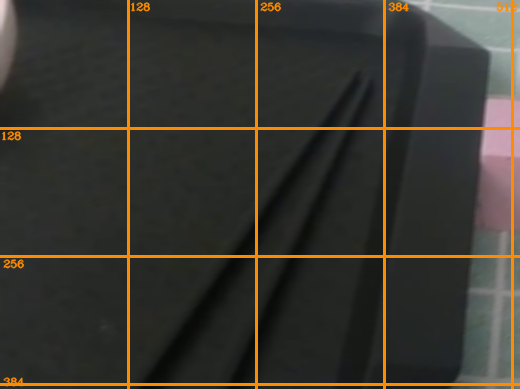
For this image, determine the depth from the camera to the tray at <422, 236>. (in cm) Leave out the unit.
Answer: 28.9
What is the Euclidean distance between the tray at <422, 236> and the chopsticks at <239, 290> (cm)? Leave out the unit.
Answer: 6.1
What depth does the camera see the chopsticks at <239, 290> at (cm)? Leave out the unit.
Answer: 30.9
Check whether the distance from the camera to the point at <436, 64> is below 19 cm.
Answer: No
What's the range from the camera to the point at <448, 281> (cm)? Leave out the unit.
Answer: 27.4
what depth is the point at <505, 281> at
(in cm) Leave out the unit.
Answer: 30.7
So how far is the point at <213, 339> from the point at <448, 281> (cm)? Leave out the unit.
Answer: 7.3
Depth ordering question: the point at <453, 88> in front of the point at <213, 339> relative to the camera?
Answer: No
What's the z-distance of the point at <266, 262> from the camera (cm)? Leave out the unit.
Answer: 31.7
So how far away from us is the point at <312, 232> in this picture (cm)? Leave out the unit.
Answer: 32.8
